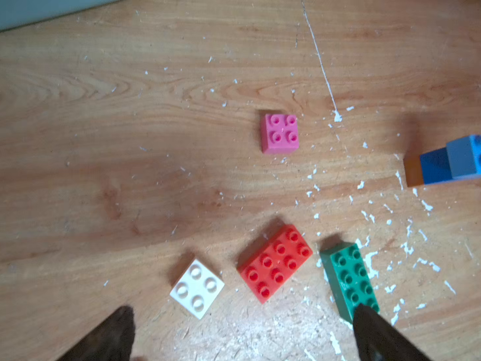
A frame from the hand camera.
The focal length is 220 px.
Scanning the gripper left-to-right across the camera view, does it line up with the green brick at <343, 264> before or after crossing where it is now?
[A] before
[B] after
B
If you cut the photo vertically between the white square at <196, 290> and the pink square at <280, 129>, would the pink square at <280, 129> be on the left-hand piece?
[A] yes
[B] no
B
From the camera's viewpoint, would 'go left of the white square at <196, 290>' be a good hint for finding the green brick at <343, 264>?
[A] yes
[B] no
B
